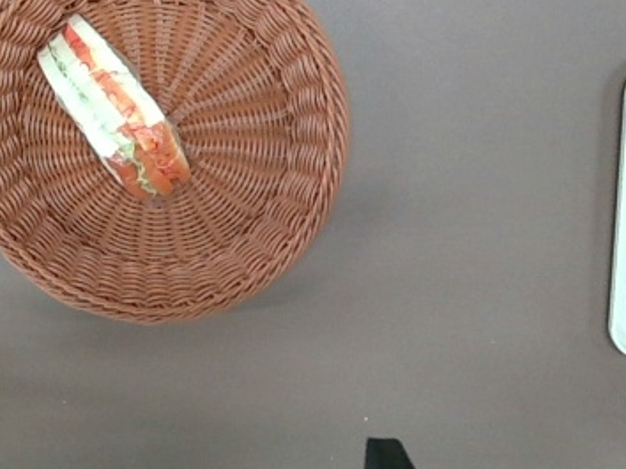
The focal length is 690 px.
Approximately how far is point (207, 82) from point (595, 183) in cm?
33.7

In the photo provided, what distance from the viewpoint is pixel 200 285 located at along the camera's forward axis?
21.76 inches

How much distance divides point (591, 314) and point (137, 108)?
44.1 centimetres

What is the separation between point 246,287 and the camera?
53.8 cm

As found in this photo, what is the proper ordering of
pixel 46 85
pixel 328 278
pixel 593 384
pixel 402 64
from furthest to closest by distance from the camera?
pixel 593 384
pixel 328 278
pixel 402 64
pixel 46 85

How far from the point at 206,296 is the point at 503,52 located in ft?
1.015

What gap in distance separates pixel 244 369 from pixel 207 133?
21.4 cm

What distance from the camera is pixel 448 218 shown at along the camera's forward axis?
1.983ft

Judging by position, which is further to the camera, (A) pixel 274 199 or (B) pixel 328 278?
(B) pixel 328 278

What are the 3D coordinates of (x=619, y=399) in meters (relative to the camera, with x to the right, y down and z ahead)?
(0.276, 0.150, 0.669)

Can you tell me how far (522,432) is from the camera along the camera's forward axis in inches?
26.19

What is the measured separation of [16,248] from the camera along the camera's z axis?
1.650 feet

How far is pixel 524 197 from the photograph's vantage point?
1.996 ft

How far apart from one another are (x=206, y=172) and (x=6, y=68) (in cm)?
17.4

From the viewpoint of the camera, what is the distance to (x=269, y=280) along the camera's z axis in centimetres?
53.9

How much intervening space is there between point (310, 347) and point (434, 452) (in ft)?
0.519

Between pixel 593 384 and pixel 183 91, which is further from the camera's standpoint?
pixel 593 384

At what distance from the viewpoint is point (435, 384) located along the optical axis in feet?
2.106

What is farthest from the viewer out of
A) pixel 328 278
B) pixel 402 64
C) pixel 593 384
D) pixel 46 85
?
pixel 593 384

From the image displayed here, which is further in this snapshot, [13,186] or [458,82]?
[458,82]

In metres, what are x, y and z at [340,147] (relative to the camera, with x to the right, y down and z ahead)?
(0.019, -0.065, 0.522)

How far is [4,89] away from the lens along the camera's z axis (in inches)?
19.73

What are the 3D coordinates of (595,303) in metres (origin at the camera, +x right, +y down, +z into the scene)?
(0.245, 0.060, 0.641)
